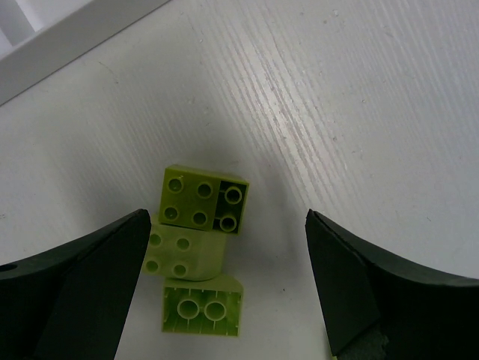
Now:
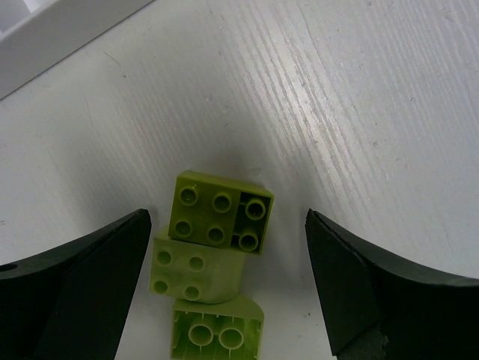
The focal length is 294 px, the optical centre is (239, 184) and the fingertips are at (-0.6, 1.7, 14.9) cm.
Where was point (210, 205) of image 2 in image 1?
[194, 192]
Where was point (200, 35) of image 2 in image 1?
[183, 47]
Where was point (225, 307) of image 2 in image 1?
[209, 282]
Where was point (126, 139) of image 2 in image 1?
[118, 138]
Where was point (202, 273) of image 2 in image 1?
[188, 252]
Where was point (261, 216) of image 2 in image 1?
[238, 201]
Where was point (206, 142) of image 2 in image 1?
[190, 140]
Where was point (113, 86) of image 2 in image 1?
[107, 91]
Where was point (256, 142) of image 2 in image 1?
[233, 138]
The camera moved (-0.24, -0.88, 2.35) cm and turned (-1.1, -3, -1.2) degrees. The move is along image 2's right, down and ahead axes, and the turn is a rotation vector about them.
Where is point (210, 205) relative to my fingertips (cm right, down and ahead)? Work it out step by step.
Same point in image 1: (194, 192)
Lens distortion: small
With the camera's turn undone = (194, 192) rotated by (1.1, 3, 1.2) degrees = (210, 186)
Shift in y = 186 - 205 = -19 px
Pixels from centre = 186 - 184 = 2 px
Depth = (focal length × move down - pixels from centre × move ahead) / shift = (294 × (-0.88) - 2 × 2.35) / (-19) = (-258.72 - 4.7) / (-19) = -263.42 / (-19) = 13.9 cm
Right of the camera = (x - centre x) × depth / focal length = (210 - 239) × 13.9 / 294 = -1.4 cm
Down from the camera = (y - centre y) × depth / focal length = (205 - 184) × 13.9 / 294 = 1.0 cm
Offset = (right, down, depth) - fingertips = (-1.4, 1.0, 13.9) - (-0.6, 1.7, 14.9) = (-0.8, -0.7, -1.0) cm
Between the fingers? maybe
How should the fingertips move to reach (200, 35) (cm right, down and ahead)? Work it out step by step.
Same point in image 1: (183, 47)
Lens distortion: small
With the camera's turn undone = (183, 47) rotated by (1.1, 3, 1.2) degrees = (201, 40)
Shift in y = 40 - 35 = 5 px, too small to triangulate
Estimated depth ≈ 14.5 cm
Right of the camera = (x - centre x) × depth / focal length = (200 - 239) × 14.5 / 294 = -1.9 cm
Down from the camera = (y - centre y) × depth / focal length = (35 - 184) × 14.5 / 294 = -7.3 cm
Offset = (right, down, depth) - fingertips = (-1.9, -7.3, 14.5) - (-0.6, 1.7, 14.9) = (-1.3, -9.0, -0.4) cm
Between the fingers? no
